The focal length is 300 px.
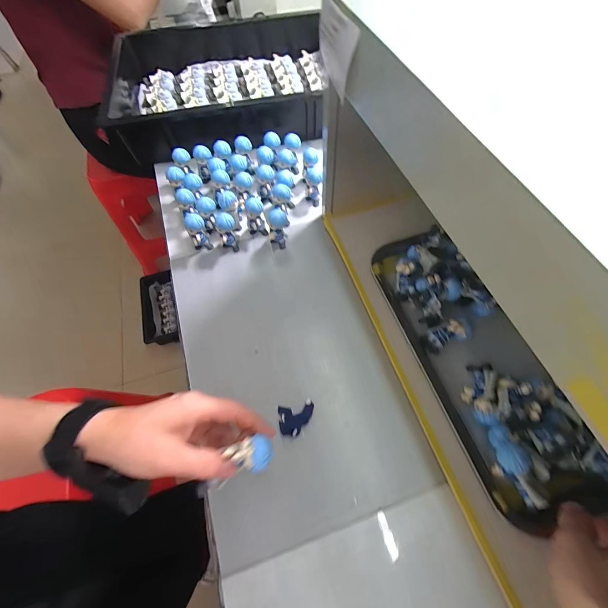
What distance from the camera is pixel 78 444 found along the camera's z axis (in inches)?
8.67

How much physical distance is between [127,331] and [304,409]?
1661 millimetres

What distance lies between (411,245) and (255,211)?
0.231 m

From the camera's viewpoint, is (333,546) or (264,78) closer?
(333,546)

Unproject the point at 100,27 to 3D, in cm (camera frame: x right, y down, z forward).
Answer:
(-45.0, -61.0, 65.9)

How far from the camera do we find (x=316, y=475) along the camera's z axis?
326 millimetres

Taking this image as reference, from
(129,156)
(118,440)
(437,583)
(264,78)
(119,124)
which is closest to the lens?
(118,440)

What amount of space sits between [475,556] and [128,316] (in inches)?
71.12

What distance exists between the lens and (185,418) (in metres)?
0.235

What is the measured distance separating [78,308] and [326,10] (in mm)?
1953

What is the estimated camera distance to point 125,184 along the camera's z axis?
1.102 meters

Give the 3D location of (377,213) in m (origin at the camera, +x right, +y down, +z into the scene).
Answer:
(0.114, -0.141, 0.463)

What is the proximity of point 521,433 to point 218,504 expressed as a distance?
0.327m

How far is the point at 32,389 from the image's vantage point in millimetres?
1657

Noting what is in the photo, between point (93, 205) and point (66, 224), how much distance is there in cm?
19.3

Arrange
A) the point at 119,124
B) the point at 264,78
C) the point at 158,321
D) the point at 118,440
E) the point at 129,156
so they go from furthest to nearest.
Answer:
the point at 158,321 > the point at 129,156 > the point at 264,78 > the point at 119,124 > the point at 118,440

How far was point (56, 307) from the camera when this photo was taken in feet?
5.529

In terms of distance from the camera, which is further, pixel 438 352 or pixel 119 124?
pixel 119 124

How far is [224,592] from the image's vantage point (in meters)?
0.284

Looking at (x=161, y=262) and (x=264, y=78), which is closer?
(x=264, y=78)

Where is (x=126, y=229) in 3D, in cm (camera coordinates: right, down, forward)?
(-72.1, -30.4, 120.9)

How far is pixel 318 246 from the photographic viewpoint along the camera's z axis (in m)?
0.453

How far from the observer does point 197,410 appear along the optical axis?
0.239 m
